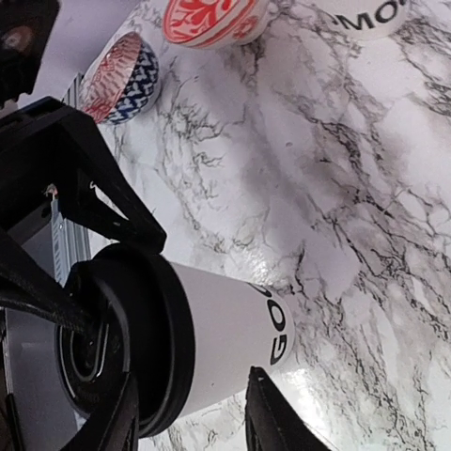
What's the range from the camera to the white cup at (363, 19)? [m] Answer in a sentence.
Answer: The scene depth at the white cup at (363, 19) is 0.154 m.
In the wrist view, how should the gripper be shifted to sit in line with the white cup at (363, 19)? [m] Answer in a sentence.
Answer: Lining the jaws up with the white cup at (363, 19) requires a translation of 0.109 m right and 0.134 m up.
